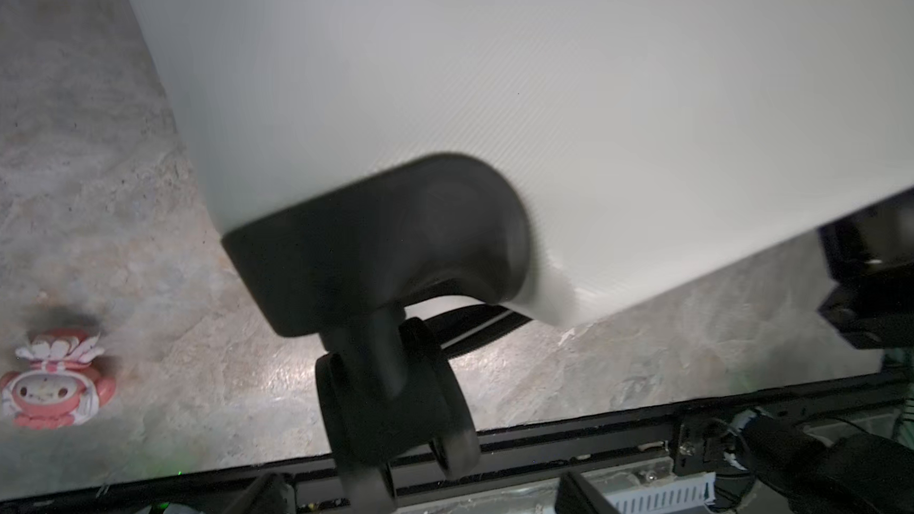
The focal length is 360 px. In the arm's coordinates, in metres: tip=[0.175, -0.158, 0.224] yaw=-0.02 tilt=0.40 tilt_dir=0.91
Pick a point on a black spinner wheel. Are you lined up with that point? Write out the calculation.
Black spinner wheel: at (391, 423)
Going straight down, the gripper lands at: (414, 456)
Offset right in the picture ≈ -0.005 m
Offset up in the picture ≈ 0.010 m
Picture right, in the arm's axes = (cos(yaw), sin(yaw)) = (cos(-0.02), sin(-0.02)) = (1.000, -0.020)
Picture up, in the arm's axes = (-sin(yaw), cos(yaw)) = (0.020, 1.000)
Move = offset right · picture right + offset up · picture up = -0.005 · (1.000, -0.020) + 0.010 · (0.020, 1.000) = (-0.005, 0.010) m
Goal = tip + move = (0.175, -0.158) + (-0.005, 0.010) = (0.170, -0.148) m
Length of the move = √((-0.005)² + 0.010²) = 0.011 m
Lined up (within 0.02 m)? 0.011 < 0.02, so yes
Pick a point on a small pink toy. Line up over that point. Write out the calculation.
Small pink toy: at (52, 390)
Going straight down, the gripper lands at: (414, 456)
Offset right in the picture ≈ -0.196 m
Offset up in the picture ≈ -0.036 m (measured in the arm's xy plane; from this camera angle, the point appears above the landing spot)
Picture right, in the arm's axes = (cos(yaw), sin(yaw)) = (cos(-0.02), sin(-0.02)) = (1.000, -0.020)
Picture up, in the arm's axes = (-sin(yaw), cos(yaw)) = (0.020, 1.000)
Move = offset right · picture right + offset up · picture up = -0.196 · (1.000, -0.020) + (-0.036) · (0.020, 1.000) = (-0.197, -0.032) m
Goal = tip + move = (0.175, -0.158) + (-0.197, -0.032) = (-0.022, -0.190) m
Length of the move = √((-0.197)² + (-0.032)²) = 0.200 m
Lined up to begin with (within 0.02 m)? 0.200 ≥ 0.02, so no
